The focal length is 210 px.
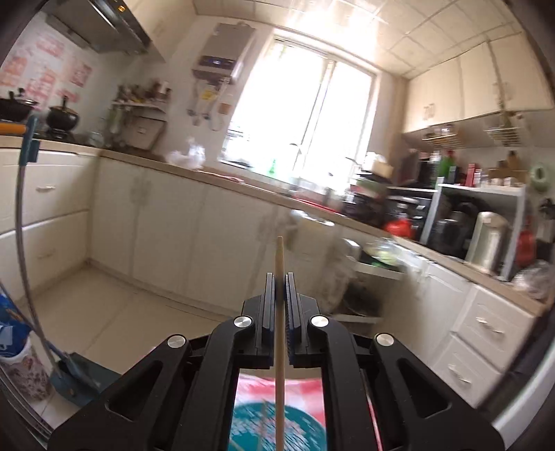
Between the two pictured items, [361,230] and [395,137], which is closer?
[361,230]

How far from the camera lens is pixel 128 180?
95.8 cm

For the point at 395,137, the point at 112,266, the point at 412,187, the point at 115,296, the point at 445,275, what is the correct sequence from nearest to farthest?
the point at 445,275
the point at 115,296
the point at 112,266
the point at 412,187
the point at 395,137

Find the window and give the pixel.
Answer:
[305,115]

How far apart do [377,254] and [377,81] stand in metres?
1.682

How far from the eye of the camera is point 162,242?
1052mm

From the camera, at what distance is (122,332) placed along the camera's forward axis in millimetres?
732

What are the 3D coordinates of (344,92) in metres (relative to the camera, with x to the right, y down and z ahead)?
(0.616, -1.194, 1.579)

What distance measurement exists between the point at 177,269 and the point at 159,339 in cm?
41.2

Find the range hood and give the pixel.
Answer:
(101, 25)

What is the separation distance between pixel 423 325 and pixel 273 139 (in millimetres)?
1595

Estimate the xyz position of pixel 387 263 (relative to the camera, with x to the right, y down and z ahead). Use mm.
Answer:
(557, 187, 958)

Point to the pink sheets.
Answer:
(45,74)

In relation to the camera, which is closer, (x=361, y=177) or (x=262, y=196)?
(x=262, y=196)

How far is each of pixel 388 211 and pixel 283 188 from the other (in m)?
0.851

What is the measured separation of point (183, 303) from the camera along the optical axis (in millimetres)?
1139

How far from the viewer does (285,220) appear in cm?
109.8

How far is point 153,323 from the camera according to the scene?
0.902 m

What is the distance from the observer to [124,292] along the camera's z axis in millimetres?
1008

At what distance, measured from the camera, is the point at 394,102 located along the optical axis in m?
1.527
